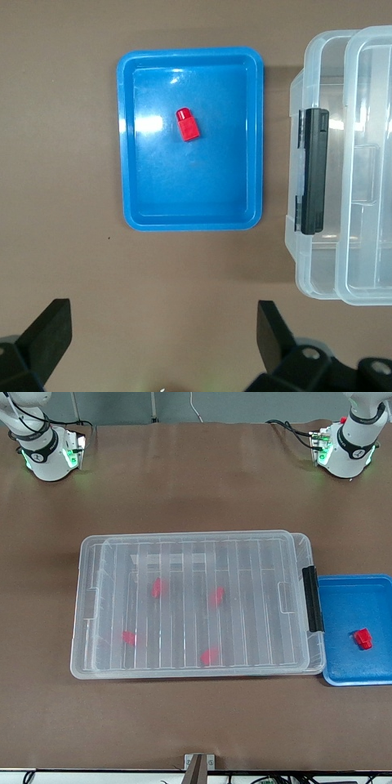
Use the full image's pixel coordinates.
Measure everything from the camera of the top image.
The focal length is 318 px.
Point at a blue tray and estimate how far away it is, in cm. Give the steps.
Pixel: (132, 164)
Edge pixels: (190, 49), (192, 230)
Span in the image = sqrt((192 - 190)**2 + (230 - 49)**2) = 181 px
Real span ~ 33.3 cm
Depth = focal length * real span / span in the image = 318 * 33.3 / 181 = 58.5 cm
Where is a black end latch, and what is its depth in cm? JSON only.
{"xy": [313, 172], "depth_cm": 43.8}
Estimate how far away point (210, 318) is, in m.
0.671
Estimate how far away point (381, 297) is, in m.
0.467
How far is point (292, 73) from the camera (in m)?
0.588
